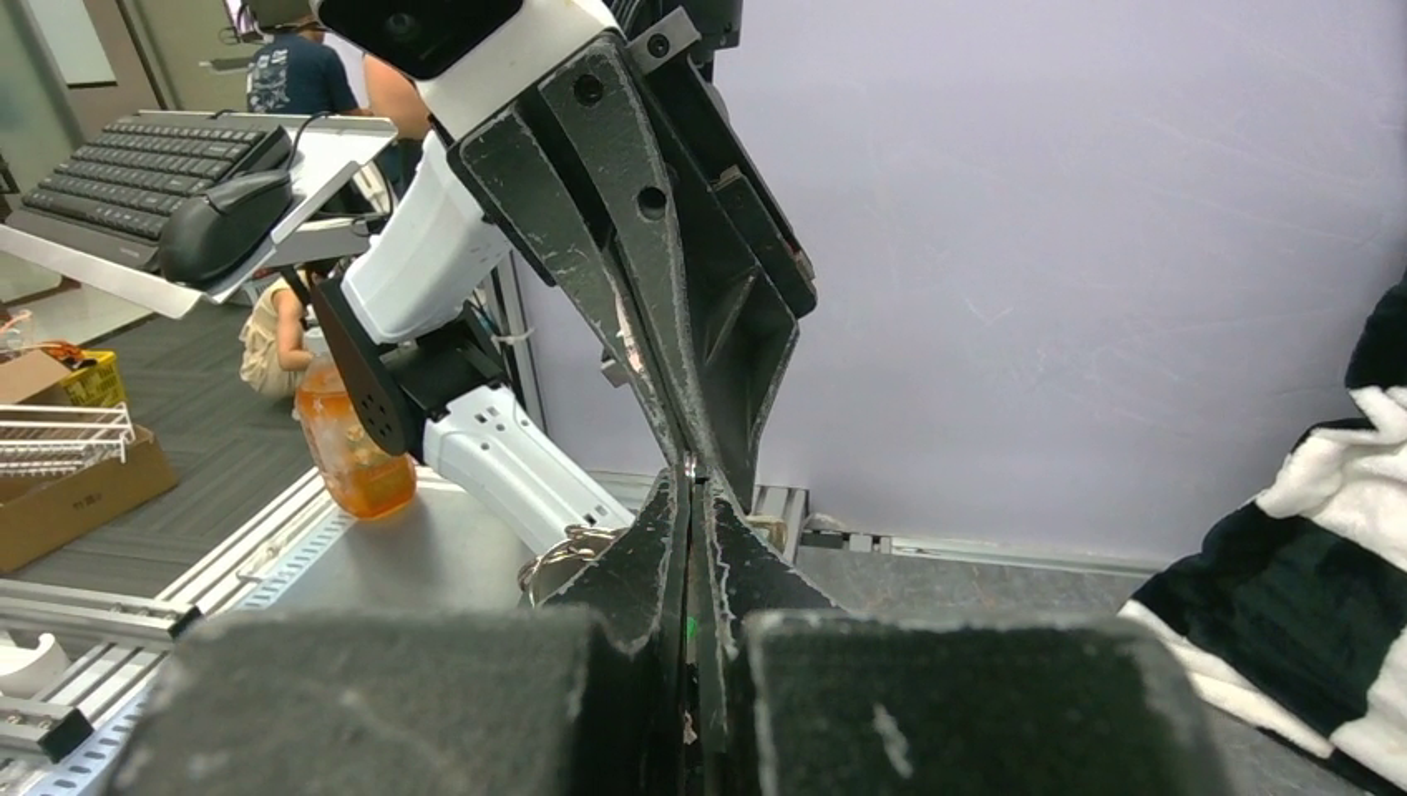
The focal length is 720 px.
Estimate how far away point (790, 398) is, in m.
0.72
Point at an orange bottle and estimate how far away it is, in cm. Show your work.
Position in the image: (369, 476)
Edge pixels: (300, 387), (396, 510)
Size in pixels = √((396 − 300)² + (510 − 387)²) = 156 px
Physical size ≈ 16.0 cm
Depth = focal length × physical size / size in pixels = 720 × 16.0 / 156 = 73.8 cm
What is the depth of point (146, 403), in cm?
286.3
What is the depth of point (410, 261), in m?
0.41
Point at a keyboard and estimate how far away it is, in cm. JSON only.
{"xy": [100, 206], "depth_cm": 54.8}
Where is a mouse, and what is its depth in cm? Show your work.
Position in the image: (218, 228)
Edge pixels: (167, 277), (274, 171)
Size in pixels = √((274 − 167)² + (277 − 171)²) = 151 px
Physical size ≈ 9.6 cm
Depth = focal length × physical size / size in pixels = 720 × 9.6 / 151 = 45.8 cm
